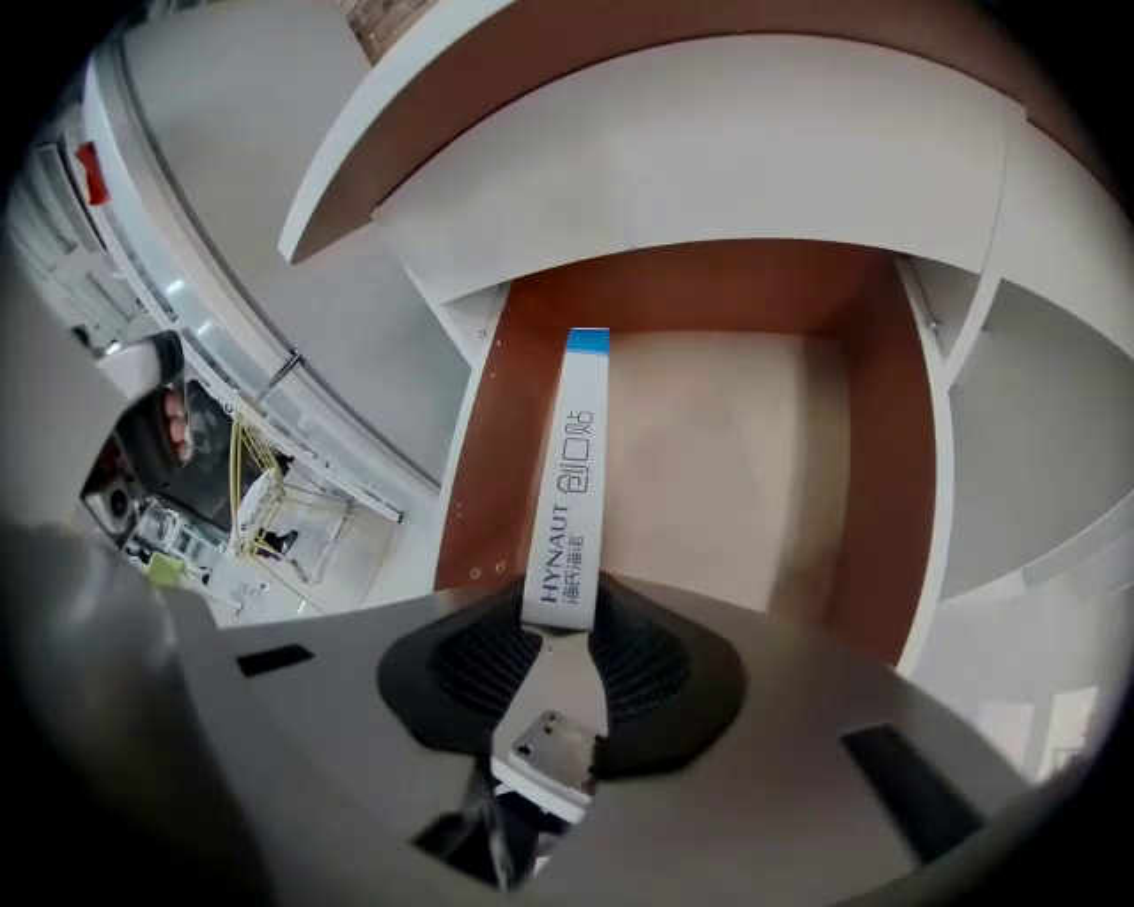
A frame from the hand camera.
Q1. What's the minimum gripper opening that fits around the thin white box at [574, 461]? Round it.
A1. 2 centimeters.

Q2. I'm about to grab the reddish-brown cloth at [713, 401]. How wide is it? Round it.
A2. Reddish-brown cloth not found.

